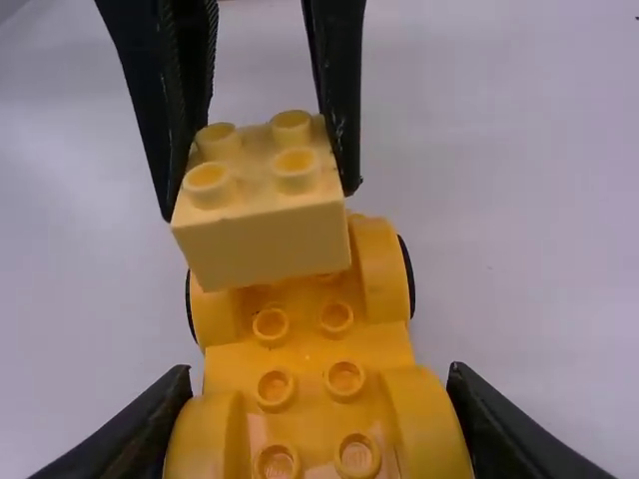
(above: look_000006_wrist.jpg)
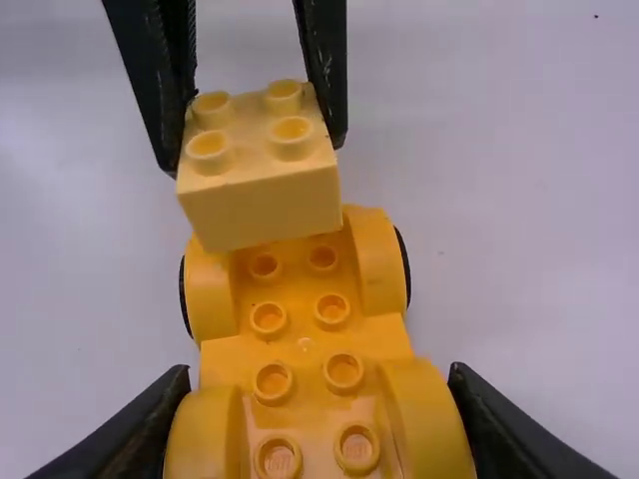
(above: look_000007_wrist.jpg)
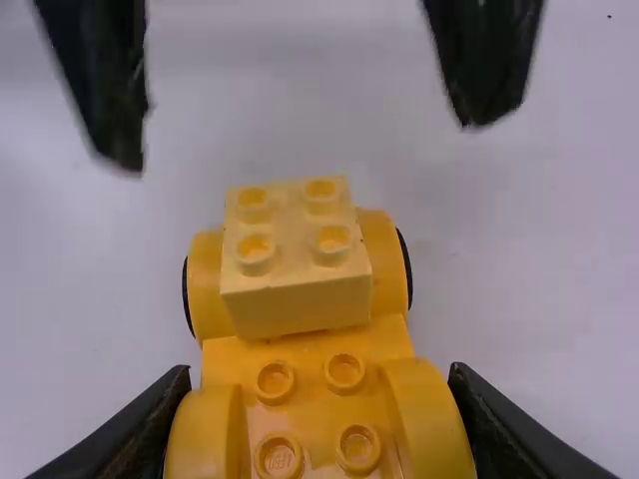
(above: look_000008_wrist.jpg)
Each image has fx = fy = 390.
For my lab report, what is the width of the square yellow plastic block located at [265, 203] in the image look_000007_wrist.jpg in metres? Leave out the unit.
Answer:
0.032
